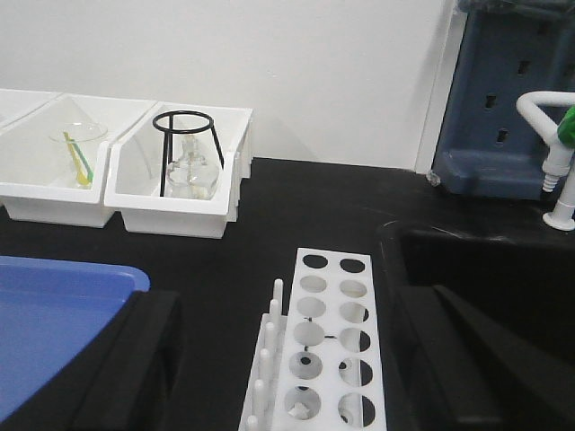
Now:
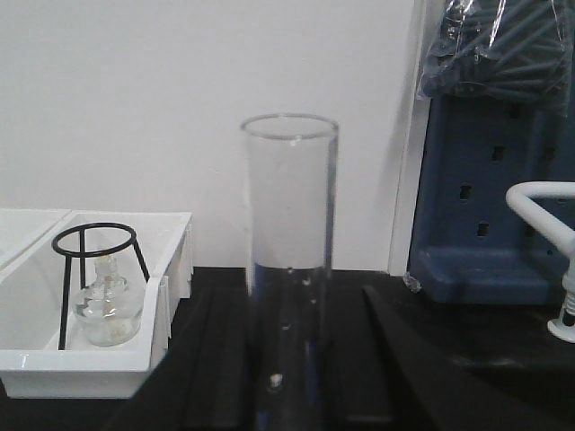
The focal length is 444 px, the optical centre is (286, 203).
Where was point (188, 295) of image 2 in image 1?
[248, 176]
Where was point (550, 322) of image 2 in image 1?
[546, 214]
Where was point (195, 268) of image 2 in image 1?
[253, 157]
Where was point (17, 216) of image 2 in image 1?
[115, 104]
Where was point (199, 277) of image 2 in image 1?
[256, 165]
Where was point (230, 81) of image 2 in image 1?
out of view
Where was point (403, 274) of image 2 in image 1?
[427, 172]
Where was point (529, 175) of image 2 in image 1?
[550, 88]
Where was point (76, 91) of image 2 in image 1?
out of view
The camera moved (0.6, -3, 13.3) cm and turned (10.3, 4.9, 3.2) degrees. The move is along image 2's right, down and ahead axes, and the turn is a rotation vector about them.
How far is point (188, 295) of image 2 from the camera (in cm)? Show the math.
Match in image 1: (248, 176)
Lens distortion: small
Corrected for the turn = (248, 176) rotated by (-10.3, -4.9, -3.2) degrees = (210, 260)
Disparity in y = 260 - 295 = -35 px
Pixels from centre = 260 - 203 = 57 px
Depth = (focal length · move down - pixels from centre · move ahead) / disparity = (444 · (-3) - 57 · 13.3) / (-35) = (-1332 - 758.1) / (-35) = -2090.1 / (-35) = 59.7 cm
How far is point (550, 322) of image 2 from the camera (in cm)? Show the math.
Match in image 1: (546, 214)
Lens distortion: small
Corrected for the turn = (546, 214) rotated by (-10.3, -4.9, -3.2) degrees = (504, 280)
Disparity in x = 504 - 550 = -46 px
Pixels from centre = 504 - 286 = 218 px
Depth = (focal length · move right - pixels from centre · move ahead) / disparity = (444 · 0.6 - 218 · 13.3) / (-46) = (266.4 - 2899.4) / (-46) = -2633 / (-46) = 57.2 cm
